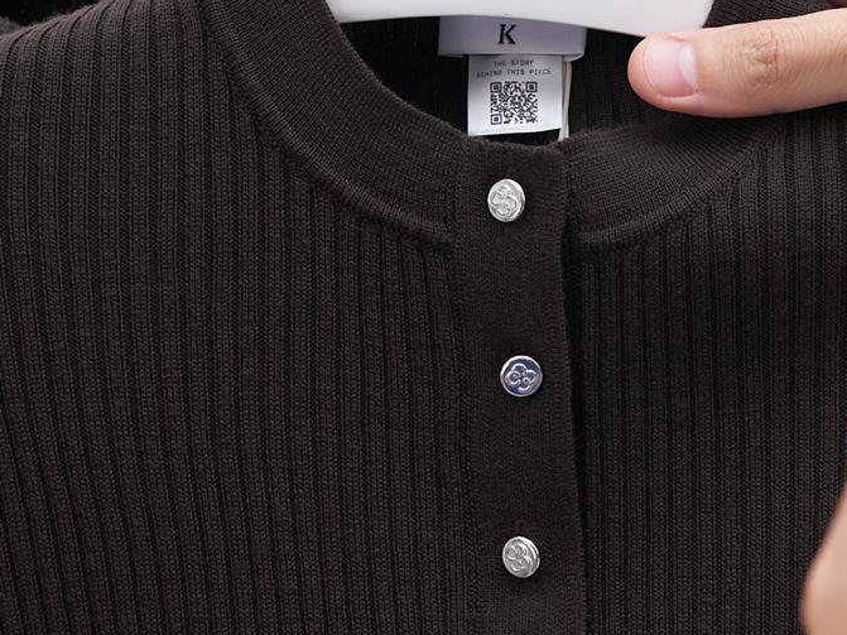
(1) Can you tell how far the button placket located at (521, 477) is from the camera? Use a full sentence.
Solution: From the lens, the button placket located at (521, 477) is about 77.3 centimeters away.
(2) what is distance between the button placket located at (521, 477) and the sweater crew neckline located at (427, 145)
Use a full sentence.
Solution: The real-world distance between the button placket located at (521, 477) and the sweater crew neckline located at (427, 145) is approximately 10.3 centimeters.
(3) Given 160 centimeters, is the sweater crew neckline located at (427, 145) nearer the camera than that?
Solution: Yes
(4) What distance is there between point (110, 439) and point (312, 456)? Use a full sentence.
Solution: A straight line from point (110, 439) to point (312, 456) would be 6.2 centimeters long.
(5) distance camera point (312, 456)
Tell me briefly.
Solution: From the lens, point (312, 456) is about 78.8 centimeters away.
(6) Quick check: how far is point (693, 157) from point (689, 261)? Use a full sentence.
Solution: Measured in 3D, the distance from point (693, 157) to point (689, 261) is 3.2 centimeters.
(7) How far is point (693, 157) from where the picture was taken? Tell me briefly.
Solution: Point (693, 157) sits 78.8 centimeters from the camera.
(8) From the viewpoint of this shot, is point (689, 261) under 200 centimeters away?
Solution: Yes
